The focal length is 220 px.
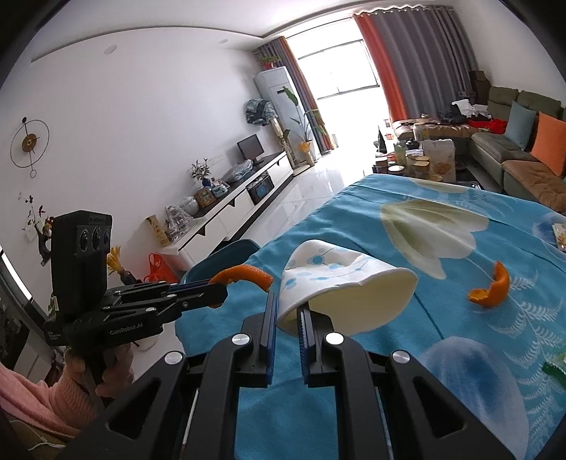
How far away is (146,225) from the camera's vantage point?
156.3cm

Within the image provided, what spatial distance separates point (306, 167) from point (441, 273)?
10.277 feet

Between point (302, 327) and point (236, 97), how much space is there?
3214mm

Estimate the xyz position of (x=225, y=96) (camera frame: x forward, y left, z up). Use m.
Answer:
(2.281, 0.782, 1.955)

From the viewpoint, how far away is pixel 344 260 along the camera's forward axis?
0.487ft

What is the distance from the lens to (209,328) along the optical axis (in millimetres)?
232

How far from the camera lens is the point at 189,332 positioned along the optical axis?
0.236 m

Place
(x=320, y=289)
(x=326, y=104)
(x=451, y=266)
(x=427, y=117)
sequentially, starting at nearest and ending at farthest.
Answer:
(x=320, y=289) < (x=451, y=266) < (x=427, y=117) < (x=326, y=104)

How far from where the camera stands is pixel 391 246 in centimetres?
23.3

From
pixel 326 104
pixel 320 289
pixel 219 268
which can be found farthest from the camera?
pixel 326 104

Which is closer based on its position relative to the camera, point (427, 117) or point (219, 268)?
point (219, 268)

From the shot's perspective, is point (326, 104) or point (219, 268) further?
point (326, 104)

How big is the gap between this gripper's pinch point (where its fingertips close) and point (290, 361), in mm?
75

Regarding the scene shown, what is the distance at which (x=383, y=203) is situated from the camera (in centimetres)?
30.6

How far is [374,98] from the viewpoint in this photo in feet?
9.173

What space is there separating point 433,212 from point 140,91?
2439 mm

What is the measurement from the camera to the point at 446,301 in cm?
15.1

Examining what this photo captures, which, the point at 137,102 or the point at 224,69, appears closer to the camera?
the point at 137,102

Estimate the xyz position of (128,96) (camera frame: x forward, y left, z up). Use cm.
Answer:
(126.7, 147.7, 140.6)

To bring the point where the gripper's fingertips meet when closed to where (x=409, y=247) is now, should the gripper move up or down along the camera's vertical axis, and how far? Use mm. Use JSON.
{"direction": "up", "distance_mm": 34}

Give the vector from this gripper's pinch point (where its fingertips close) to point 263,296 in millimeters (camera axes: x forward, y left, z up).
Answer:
(119, 27, -22)

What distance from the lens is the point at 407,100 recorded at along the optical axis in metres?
2.351

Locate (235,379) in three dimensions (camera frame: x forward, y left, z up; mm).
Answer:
(67, 18, -49)

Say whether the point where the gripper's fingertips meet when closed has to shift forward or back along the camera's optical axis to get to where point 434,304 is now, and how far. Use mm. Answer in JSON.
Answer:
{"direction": "forward", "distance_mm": 26}

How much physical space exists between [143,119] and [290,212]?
175.0 centimetres

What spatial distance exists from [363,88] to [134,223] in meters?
3.691

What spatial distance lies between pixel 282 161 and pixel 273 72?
1.518m
